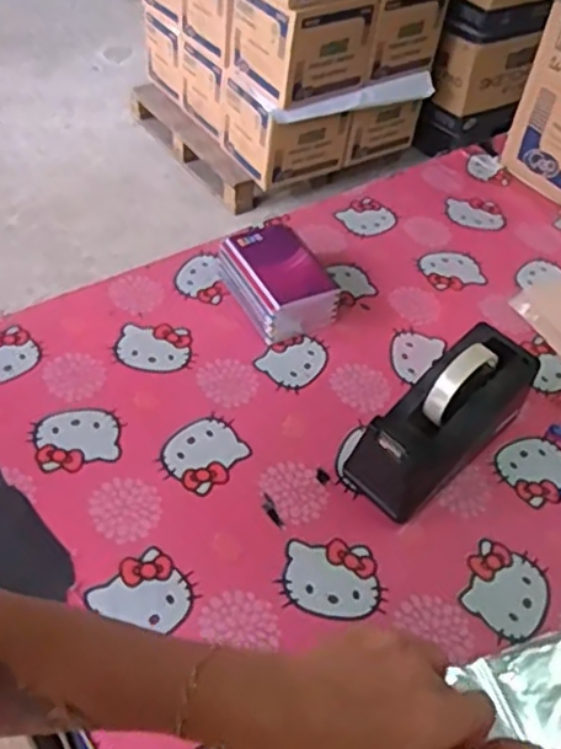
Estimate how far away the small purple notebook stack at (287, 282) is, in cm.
87.9
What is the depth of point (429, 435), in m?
0.683
